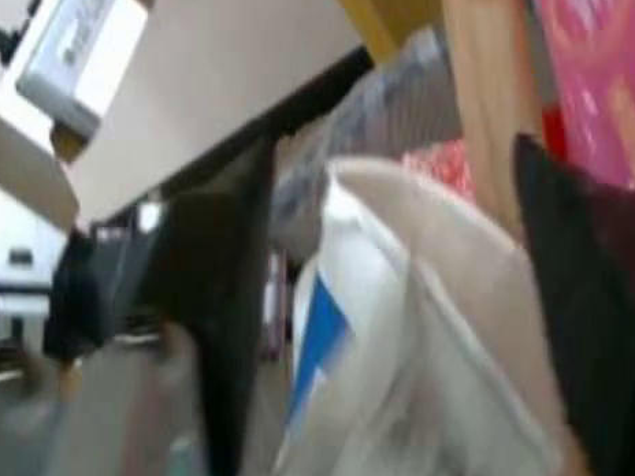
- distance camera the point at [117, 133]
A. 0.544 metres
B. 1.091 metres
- B.
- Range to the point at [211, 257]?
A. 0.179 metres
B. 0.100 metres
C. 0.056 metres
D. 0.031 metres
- B.
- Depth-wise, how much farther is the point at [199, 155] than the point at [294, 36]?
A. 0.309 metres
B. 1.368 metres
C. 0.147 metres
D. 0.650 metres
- C.
